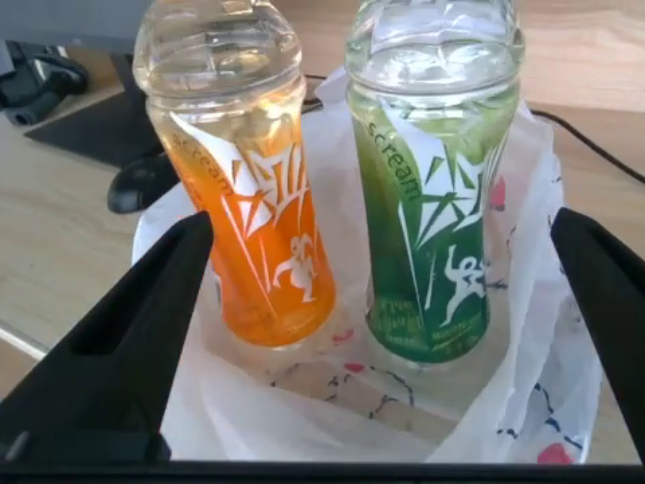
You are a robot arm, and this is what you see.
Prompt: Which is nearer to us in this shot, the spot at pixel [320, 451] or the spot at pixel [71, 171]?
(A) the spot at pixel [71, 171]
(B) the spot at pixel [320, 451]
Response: (B) the spot at pixel [320, 451]

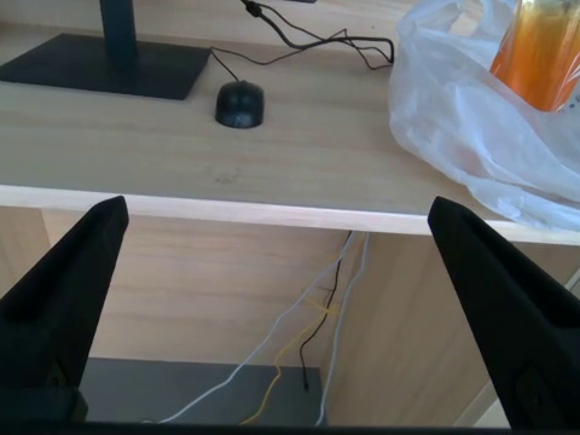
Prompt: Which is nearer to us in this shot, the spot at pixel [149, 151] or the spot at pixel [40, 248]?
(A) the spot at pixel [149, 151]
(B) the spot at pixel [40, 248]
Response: (A) the spot at pixel [149, 151]

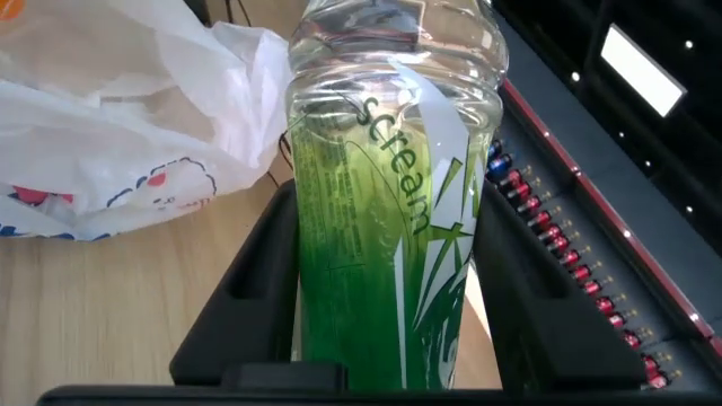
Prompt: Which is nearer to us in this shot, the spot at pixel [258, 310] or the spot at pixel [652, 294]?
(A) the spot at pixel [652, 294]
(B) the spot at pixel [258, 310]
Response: (B) the spot at pixel [258, 310]

